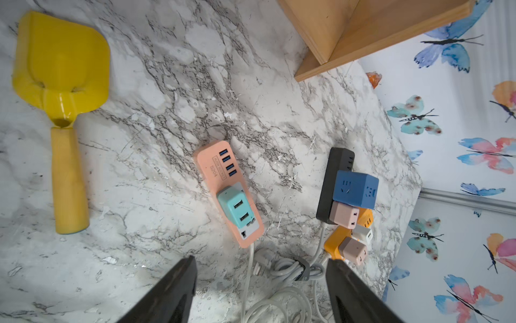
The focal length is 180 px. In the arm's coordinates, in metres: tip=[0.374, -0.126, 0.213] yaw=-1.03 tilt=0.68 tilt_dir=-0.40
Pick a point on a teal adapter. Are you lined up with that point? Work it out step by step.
Teal adapter: pixel (237, 209)
Where the gripper would land, going straight down: (184, 191)
Gap right in the image ≈ 0.046 m
Gap up in the image ≈ -0.013 m
Image right, in the arm's axes = (cos(yaw), sin(yaw)) = (cos(-1.03), sin(-1.03)) = (0.515, -0.857)
Image up, in the arm's axes = (-sin(yaw), cos(yaw)) = (0.857, 0.515)
Move = gap right × image right + gap up × image up = 0.046 × (0.515, -0.857) + (-0.013) × (0.857, 0.515) = (0.013, -0.046) m
New position = tip + move = (0.374, -0.126) + (0.013, -0.046) = (0.387, -0.172) m
Distance to move = √(0.013² + (-0.046)²) = 0.048 m
Lined up (within 0.02 m)? 0.048 ≥ 0.02, so no
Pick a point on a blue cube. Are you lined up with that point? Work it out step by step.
Blue cube: pixel (354, 190)
Where the gripper would land, going straight down: (184, 191)
Gap right in the image ≈ 0.284 m
Gap up in the image ≈ -0.017 m
Image right, in the arm's axes = (cos(yaw), sin(yaw)) = (cos(-1.03), sin(-1.03)) = (0.515, -0.857)
Image up, in the arm's axes = (-sin(yaw), cos(yaw)) = (0.857, 0.515)
Move = gap right × image right + gap up × image up = 0.284 × (0.515, -0.857) + (-0.017) × (0.857, 0.515) = (0.132, -0.252) m
New position = tip + move = (0.374, -0.126) + (0.132, -0.252) = (0.506, -0.378) m
Distance to move = √(0.132² + (-0.252)²) = 0.284 m
Lined up (within 0.02 m)? 0.284 ≥ 0.02, so no
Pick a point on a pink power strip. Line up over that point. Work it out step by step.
Pink power strip: pixel (212, 168)
Where the gripper would land, going straight down: (184, 191)
Gap right in the image ≈ 0.031 m
Gap up in the image ≈ 0.032 m
Image right, in the arm's axes = (cos(yaw), sin(yaw)) = (cos(-1.03), sin(-1.03)) = (0.515, -0.857)
Image up, in the arm's axes = (-sin(yaw), cos(yaw)) = (0.857, 0.515)
Move = gap right × image right + gap up × image up = 0.031 × (0.515, -0.857) + 0.032 × (0.857, 0.515) = (0.043, -0.010) m
New position = tip + move = (0.374, -0.126) + (0.043, -0.010) = (0.417, -0.136) m
Distance to move = √(0.043² + (-0.010)²) = 0.044 m
Lined up before the move (within 0.02 m)? 0.044 ≥ 0.02, so no
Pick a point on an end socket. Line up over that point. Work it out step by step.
End socket: pixel (245, 233)
Where the gripper would land, going straight down: (184, 191)
Gap right in the image ≈ 0.083 m
Gap up in the image ≈ -0.068 m
Image right, in the arm's axes = (cos(yaw), sin(yaw)) = (cos(-1.03), sin(-1.03)) = (0.515, -0.857)
Image up, in the arm's axes = (-sin(yaw), cos(yaw)) = (0.857, 0.515)
Move = gap right × image right + gap up × image up = 0.083 × (0.515, -0.857) + (-0.068) × (0.857, 0.515) = (-0.016, -0.106) m
New position = tip + move = (0.374, -0.126) + (-0.016, -0.106) = (0.358, -0.232) m
Distance to move = √((-0.016)² + (-0.106)²) = 0.107 m
Lined up before the move (within 0.02 m)? 0.107 ≥ 0.02, so no
